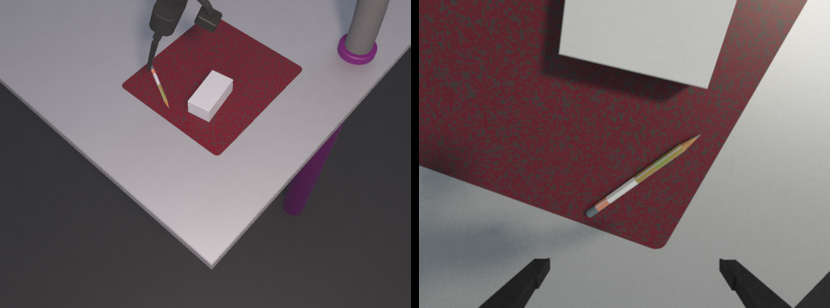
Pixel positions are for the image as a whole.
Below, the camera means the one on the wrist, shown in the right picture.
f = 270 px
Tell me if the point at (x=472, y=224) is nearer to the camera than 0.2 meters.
No.
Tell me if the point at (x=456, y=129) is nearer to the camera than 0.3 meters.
Yes.
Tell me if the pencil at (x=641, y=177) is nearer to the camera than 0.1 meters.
No.
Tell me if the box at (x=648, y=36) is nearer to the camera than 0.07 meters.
No.
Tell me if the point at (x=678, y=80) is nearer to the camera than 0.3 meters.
Yes.
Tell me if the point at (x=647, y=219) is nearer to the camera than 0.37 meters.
Yes.
